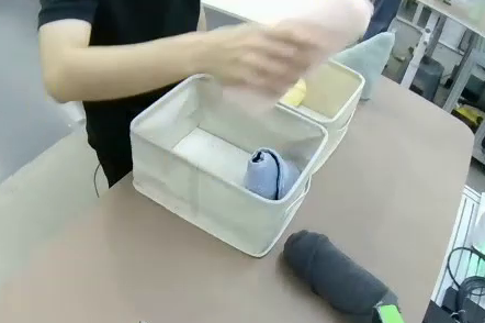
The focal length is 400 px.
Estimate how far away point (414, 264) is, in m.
0.684
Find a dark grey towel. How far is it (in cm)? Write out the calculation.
Location: (336, 278)
Edge pixels: (321, 297), (351, 260)
Span in pixels = √((351 − 321)² + (297 − 260)²) = 48 px
Actual span ≈ 7.3 cm
Depth = focal length × actual span ÷ span in pixels = 400 × 7.3 ÷ 48 = 60.8 cm
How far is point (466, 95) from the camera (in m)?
2.568
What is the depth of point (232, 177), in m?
0.754
